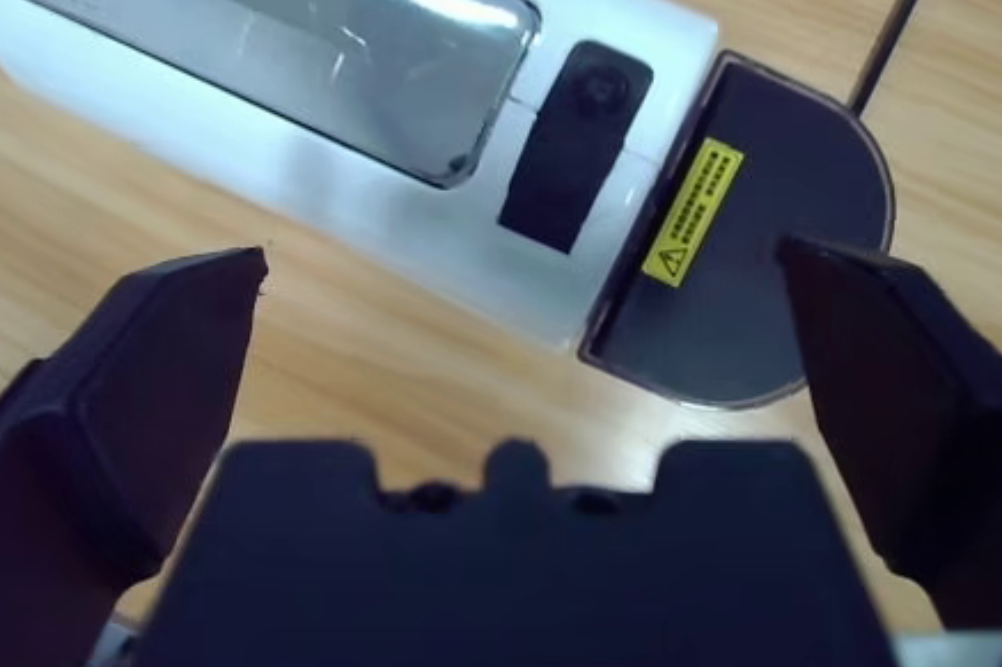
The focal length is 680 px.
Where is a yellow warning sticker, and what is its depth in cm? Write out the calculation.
Position in the image: (714, 170)
Edges: (660, 278), (726, 145)
Apparent size = √((726 − 660)² + (278 − 145)²) = 148 px
True size ≈ 4.5 cm
Depth = focal length × true size ÷ apparent size = 680 × 4.5 ÷ 148 = 20.7 cm
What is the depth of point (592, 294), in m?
0.17
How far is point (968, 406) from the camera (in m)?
0.07
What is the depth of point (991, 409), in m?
0.07
